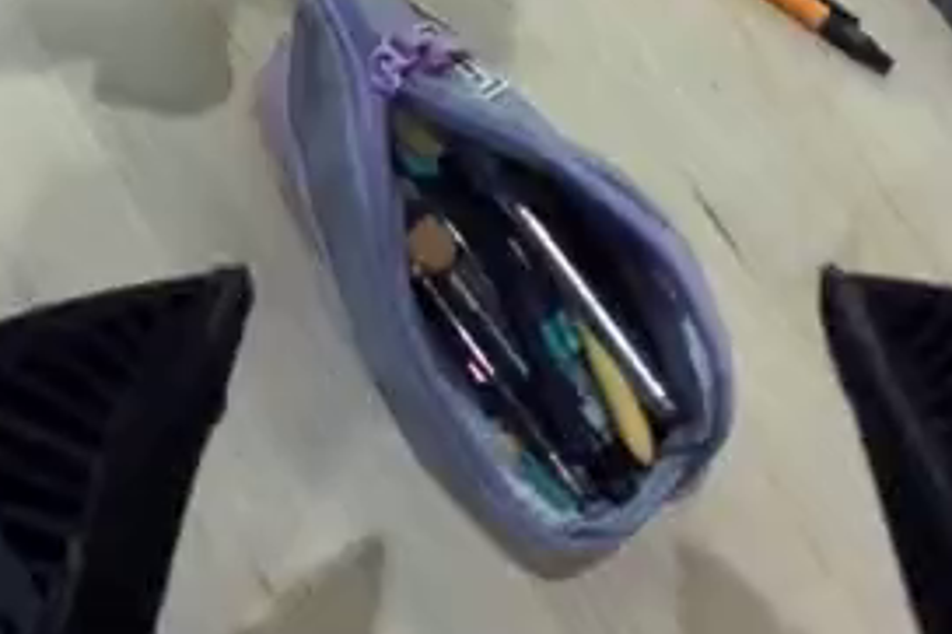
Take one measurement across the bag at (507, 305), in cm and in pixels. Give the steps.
Physical span ~ 21.4 cm
Endpoints: (269, 67), (687, 486)
Span in pixels = sqrt((687 - 269)**2 + (486 - 67)**2) = 592 px
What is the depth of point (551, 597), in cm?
44.3
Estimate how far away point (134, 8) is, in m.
0.502
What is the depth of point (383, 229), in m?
0.391
